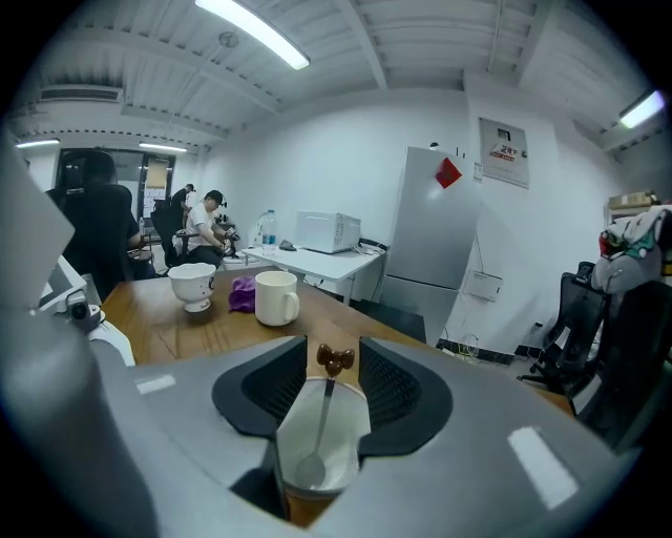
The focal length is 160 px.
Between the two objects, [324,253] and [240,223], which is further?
[240,223]

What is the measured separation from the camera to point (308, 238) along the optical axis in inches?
40.16

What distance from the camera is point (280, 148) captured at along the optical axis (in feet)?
6.554

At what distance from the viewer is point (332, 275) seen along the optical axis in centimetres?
58.4

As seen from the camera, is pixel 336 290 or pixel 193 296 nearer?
pixel 193 296

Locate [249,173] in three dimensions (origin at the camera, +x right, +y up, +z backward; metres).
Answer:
(-1.529, 1.615, -2.384)

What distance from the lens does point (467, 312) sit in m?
1.091

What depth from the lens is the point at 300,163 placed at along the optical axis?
1.868 meters

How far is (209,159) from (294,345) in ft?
18.361

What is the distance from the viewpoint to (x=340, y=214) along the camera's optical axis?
37.63 inches

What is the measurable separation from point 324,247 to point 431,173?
0.799 meters

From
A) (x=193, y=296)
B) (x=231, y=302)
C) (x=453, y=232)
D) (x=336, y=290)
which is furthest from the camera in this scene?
(x=336, y=290)

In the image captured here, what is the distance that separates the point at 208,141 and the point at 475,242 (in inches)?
226.96

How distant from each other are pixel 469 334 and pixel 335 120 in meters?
2.722

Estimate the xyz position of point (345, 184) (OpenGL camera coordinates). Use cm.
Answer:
(11.2, 88.4, -162.6)

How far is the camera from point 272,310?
0.930ft

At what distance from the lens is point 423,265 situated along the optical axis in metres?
0.916

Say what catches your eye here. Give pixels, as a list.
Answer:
- container (341, 446)
- spoon (311, 470)
